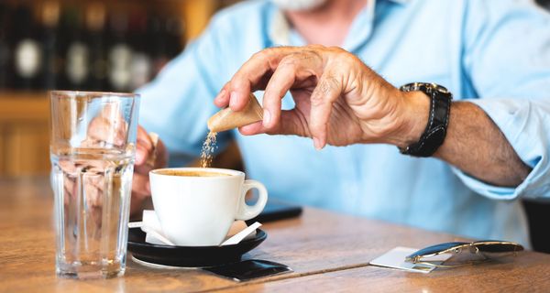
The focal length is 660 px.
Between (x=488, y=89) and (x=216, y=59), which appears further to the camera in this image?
(x=216, y=59)

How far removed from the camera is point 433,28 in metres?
1.41

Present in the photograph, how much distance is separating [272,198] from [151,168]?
1.37ft

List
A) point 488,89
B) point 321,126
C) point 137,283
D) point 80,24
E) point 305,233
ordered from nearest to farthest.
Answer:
point 137,283
point 321,126
point 305,233
point 488,89
point 80,24

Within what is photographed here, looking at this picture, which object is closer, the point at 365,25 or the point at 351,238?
the point at 351,238

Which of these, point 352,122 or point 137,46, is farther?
point 137,46

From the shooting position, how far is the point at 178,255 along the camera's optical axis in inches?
27.9

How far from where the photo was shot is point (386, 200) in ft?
4.63

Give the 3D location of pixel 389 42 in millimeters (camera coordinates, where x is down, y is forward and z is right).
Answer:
(-224, 1427, 246)

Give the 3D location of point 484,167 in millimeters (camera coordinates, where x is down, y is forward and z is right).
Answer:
(33, 1048, 332)

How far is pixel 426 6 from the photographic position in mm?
1431

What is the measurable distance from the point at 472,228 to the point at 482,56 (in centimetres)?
37

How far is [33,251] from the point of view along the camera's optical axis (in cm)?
81

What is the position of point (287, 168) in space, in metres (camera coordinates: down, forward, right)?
(0.05, 1.50, 0.03)

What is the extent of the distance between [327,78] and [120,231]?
1.04ft

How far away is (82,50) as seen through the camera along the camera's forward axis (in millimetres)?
2621

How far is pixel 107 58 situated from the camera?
8.82 feet

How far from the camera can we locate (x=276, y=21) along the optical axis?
5.15 feet

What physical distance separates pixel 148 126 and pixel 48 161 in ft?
4.03

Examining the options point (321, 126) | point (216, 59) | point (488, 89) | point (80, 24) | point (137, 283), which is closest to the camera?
point (137, 283)

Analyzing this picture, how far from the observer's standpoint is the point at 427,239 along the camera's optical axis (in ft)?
3.12

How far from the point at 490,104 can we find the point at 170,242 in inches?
21.8

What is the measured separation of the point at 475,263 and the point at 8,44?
2187 millimetres
